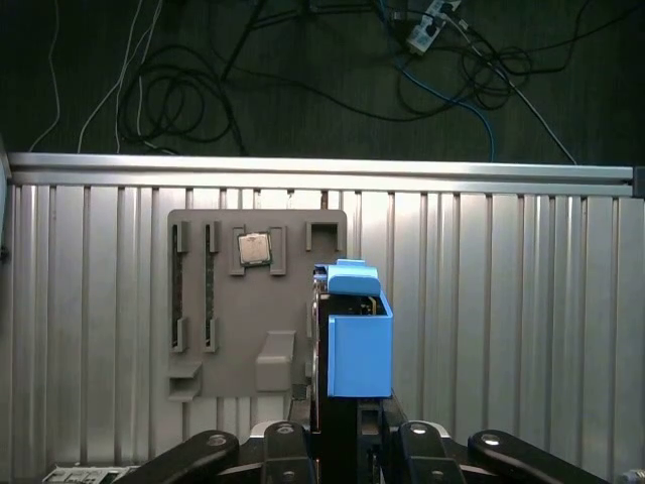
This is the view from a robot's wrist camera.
Prompt: need width of the processor chip near (254, 244)
(in cm) Round it. Just the number.
Response: 4

Prompt: If I drew a straight line from the processor chip near (254, 244) to the grey parts tray near (240, 305), how long would it be? (in cm) Round it. Just the number.
Response: 7

Prompt: What's the z-distance of the grey parts tray near (240, 305) from the camera? (in cm) Round it. Just the number.
Response: 46

